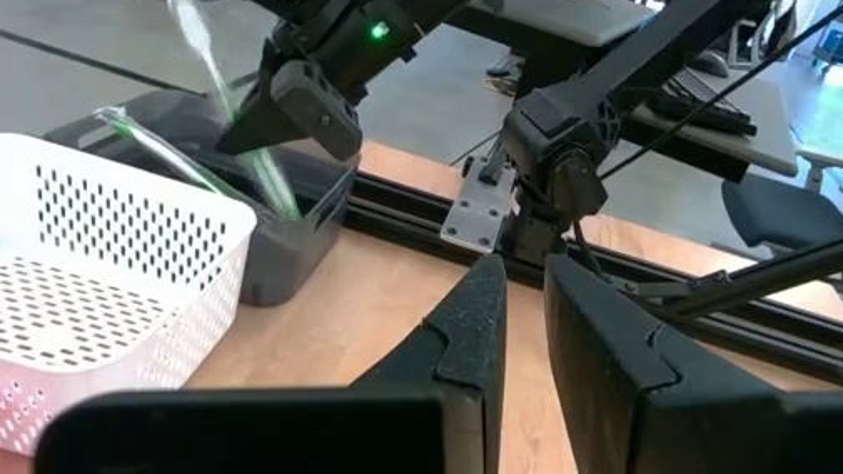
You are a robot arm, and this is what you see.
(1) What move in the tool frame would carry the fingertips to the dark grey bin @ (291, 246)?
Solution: 13.5 centimeters to the left / 11.5 centimeters down / 23.7 centimeters forward
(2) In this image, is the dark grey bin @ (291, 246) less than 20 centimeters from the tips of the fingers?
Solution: no
